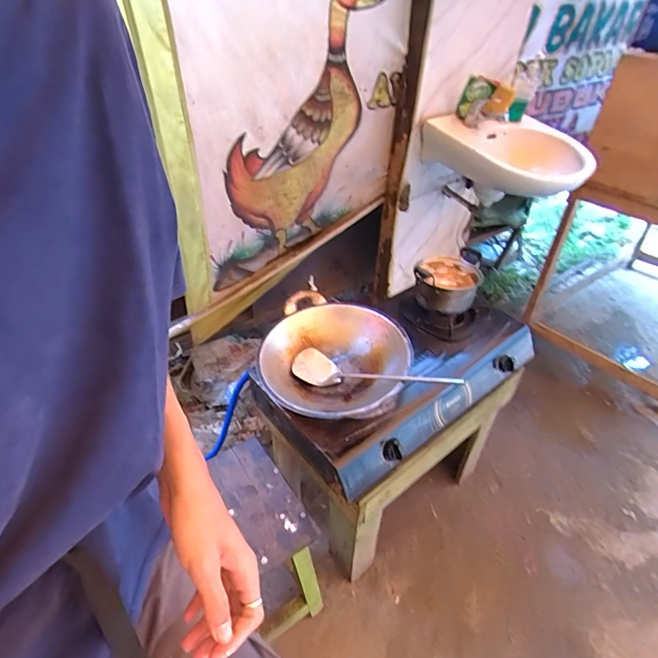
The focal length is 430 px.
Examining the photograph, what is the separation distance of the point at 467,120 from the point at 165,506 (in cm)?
141.3

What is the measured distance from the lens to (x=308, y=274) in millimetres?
1720

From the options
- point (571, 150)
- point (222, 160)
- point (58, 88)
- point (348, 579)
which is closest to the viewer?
point (58, 88)

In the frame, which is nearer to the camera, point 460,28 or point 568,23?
point 460,28

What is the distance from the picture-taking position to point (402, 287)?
1.72 meters

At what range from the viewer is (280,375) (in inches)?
37.06

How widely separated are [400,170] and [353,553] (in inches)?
46.50

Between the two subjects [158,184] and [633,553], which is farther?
[633,553]

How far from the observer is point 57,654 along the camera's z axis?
0.37m

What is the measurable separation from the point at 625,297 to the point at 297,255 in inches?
76.26

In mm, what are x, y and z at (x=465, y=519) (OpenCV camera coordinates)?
(441, 618, 1395)

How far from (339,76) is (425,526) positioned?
1343mm

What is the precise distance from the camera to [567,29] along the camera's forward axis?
5.311 ft

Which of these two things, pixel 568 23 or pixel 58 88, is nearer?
pixel 58 88

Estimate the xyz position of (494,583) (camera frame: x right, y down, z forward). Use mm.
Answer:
(481, 737, 1250)

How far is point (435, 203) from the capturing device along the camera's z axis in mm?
1569

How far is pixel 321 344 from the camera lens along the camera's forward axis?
1.05 m

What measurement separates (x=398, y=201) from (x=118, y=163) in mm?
1324

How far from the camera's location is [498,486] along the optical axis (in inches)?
58.45

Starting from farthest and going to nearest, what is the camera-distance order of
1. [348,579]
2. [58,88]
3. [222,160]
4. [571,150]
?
1. [571,150]
2. [348,579]
3. [222,160]
4. [58,88]

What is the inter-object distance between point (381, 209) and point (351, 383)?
2.781 feet

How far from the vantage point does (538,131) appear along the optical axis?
1.44 meters

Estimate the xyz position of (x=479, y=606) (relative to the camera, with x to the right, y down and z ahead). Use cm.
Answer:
(41.7, 77.0, 119.3)
